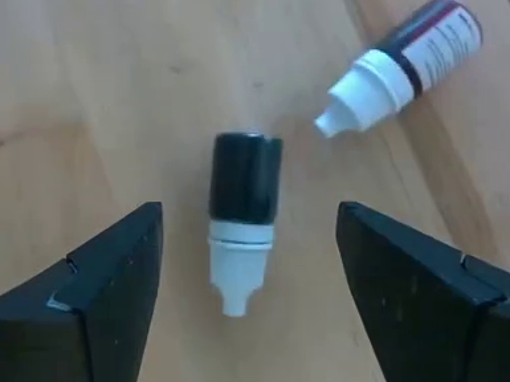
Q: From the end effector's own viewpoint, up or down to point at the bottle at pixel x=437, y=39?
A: up
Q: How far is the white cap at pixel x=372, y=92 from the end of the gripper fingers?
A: 44 millimeters
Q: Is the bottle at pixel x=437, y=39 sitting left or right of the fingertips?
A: right
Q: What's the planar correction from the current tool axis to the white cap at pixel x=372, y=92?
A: 28 millimeters to the right; 32 millimeters up
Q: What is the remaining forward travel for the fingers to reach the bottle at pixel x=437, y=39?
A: 14 millimeters
